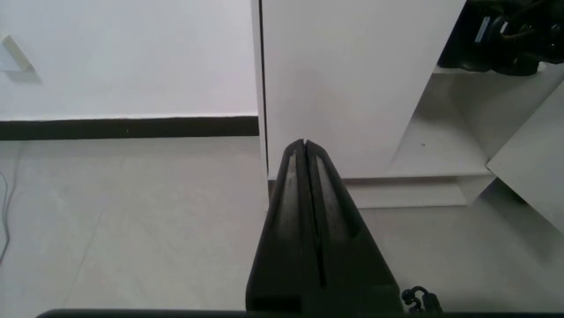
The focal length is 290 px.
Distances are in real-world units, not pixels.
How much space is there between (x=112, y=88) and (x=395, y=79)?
69.5 cm

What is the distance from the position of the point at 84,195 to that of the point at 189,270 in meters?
0.366

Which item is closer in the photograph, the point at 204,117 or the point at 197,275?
the point at 197,275

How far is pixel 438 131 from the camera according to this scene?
0.703 meters

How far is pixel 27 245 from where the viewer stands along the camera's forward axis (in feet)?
2.189

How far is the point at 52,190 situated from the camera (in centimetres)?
75.6

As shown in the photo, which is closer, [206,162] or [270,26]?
[270,26]

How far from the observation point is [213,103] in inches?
31.40

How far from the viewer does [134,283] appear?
62.0 centimetres

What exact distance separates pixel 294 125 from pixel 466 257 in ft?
1.766

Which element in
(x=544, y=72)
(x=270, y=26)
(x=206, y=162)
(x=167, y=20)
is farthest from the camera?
(x=206, y=162)

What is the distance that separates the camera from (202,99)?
786mm

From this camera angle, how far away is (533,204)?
56.4 centimetres

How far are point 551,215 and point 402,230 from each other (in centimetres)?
28.5

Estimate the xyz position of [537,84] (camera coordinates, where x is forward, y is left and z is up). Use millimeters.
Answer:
(527, -487, 148)

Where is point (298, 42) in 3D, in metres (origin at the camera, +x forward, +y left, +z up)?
(0.383, -0.026, 0.161)

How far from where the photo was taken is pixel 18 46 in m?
0.656

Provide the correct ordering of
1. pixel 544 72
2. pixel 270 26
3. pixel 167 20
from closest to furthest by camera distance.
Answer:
pixel 270 26 < pixel 544 72 < pixel 167 20

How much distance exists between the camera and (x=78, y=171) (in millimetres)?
792

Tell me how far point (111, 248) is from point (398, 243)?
2.240 feet

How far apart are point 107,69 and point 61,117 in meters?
0.244

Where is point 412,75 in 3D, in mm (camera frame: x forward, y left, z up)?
(432, -205, 133)

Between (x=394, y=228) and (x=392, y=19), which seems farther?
(x=394, y=228)
